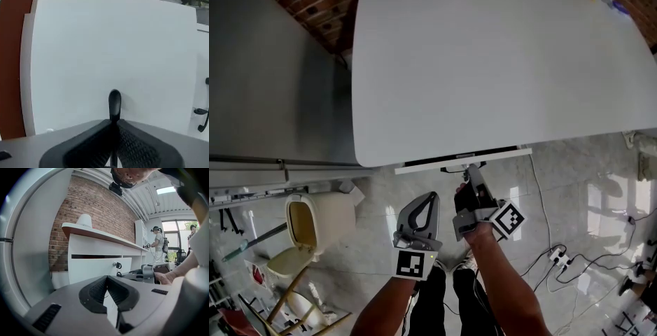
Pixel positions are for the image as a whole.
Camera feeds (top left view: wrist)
Depth of the spot at pixel column 21, row 12 from the viewer? Answer in a sentence.
The spot at pixel column 21, row 12 sits about 15.4 centimeters away.

Please report the distance between the lens and the spot at pixel column 25, row 85. Tell me briefly.
About 18.5 centimeters.

Which one's nearer, the spot at pixel column 19, row 2 or the spot at pixel column 41, row 123? Answer in a sentence.
The closer one is the spot at pixel column 41, row 123.

Given the spot at pixel column 50, row 40 and the spot at pixel column 10, row 40, return the one farther from the camera. Answer in a sentence.
The spot at pixel column 10, row 40 is deeper.

What's the camera's distance to the spot at pixel column 75, row 130? Tell me briefly.
Around 9.0 centimeters.

How far is the spot at pixel column 19, row 2 away from the spot at pixel column 10, row 40? Tell me briefly.
Approximately 6.6 centimeters.

Not the pixel distance, the real one: how far is the spot at pixel column 41, row 123 from the spot at pixel column 21, row 12? Tell me briefly.
roughly 18.4 centimeters

